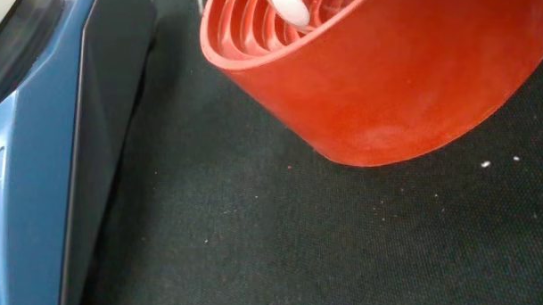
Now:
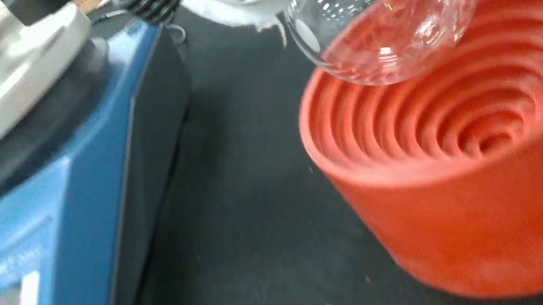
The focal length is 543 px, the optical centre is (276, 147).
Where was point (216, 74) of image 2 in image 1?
[178, 0]
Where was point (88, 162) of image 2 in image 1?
[38, 93]
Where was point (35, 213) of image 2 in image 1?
out of view
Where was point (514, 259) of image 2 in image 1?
[391, 124]
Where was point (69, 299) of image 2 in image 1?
[27, 216]
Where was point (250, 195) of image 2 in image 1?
[201, 109]
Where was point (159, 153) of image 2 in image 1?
[120, 82]
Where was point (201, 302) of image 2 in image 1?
[157, 211]
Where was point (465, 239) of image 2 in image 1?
[340, 109]
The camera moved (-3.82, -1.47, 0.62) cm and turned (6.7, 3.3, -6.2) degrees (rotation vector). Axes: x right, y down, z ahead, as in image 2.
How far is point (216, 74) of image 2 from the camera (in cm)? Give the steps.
In image 1: (178, 0)
Lens distortion: small
Without the rotation = (178, 0) rotated by (-6.7, -3.3, 6.2) degrees = (161, 54)
Parallax in x = 161 − 216 = -55 px
Pixels from centre = 161 − 276 = -115 px
Depth = (focal length × move right − pixels from centre × move ahead) ÷ parallax = (543 × (-3.82) − (-115) × 0.62) ÷ (-55) = (-2074.26 − (-71.3)) ÷ (-55) = -2002.96 ÷ (-55) = 36.4 cm
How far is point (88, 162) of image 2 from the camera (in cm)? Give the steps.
In image 1: (38, 93)
Lens distortion: small
Without the rotation = (38, 93) rotated by (-6.7, -3.3, 6.2) degrees = (6, 128)
Parallax in x = 6 − 88 = -82 px
Pixels from centre = 6 − 276 = -270 px
Depth = (focal length × move right − pixels from centre × move ahead) ÷ parallax = (543 × (-3.82) − (-270) × 0.62) ÷ (-82) = (-2074.26 − (-167.4)) ÷ (-82) = -1906.86 ÷ (-82) = 23.3 cm
